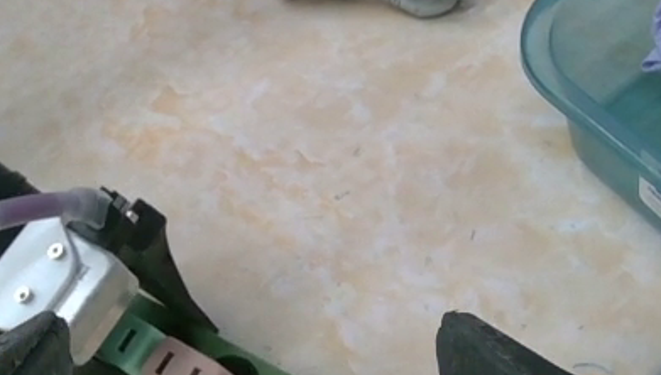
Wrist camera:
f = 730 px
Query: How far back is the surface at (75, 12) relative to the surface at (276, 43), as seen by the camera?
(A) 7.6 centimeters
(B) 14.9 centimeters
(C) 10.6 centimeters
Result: C
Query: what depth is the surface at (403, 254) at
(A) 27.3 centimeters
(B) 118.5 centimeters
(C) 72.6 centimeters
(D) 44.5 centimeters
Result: D
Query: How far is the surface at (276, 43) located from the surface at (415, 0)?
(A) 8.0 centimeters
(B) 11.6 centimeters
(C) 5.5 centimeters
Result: B
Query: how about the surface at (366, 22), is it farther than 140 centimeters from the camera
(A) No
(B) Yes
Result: A
